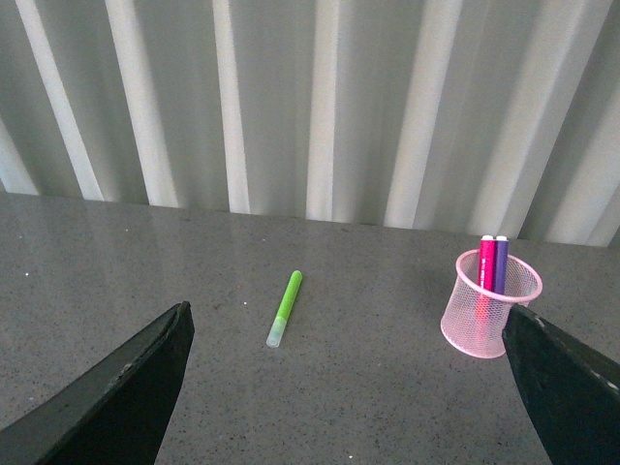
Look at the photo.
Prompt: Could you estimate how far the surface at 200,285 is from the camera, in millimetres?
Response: 540 millimetres

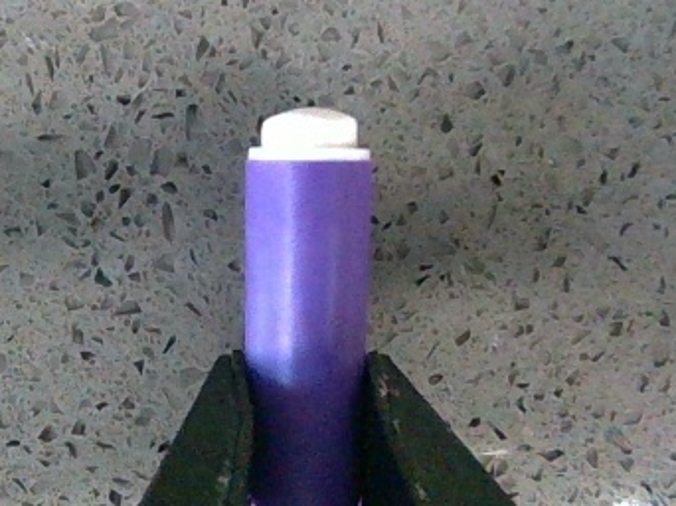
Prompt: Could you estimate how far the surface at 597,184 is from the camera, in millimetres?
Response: 119 millimetres

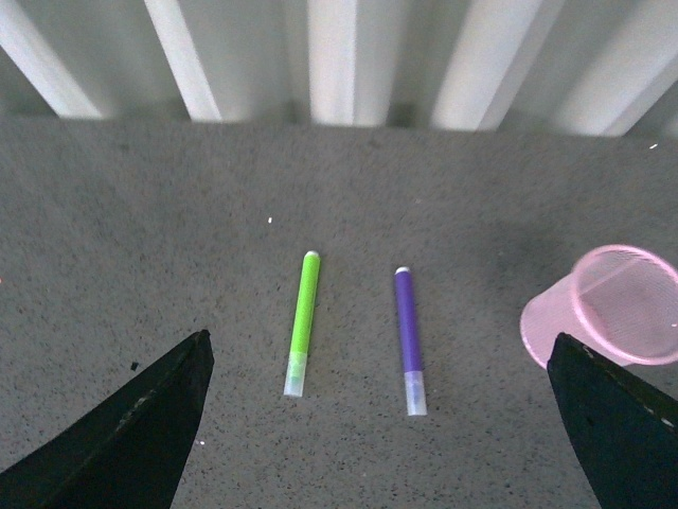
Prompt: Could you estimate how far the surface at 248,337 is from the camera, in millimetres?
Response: 373 millimetres

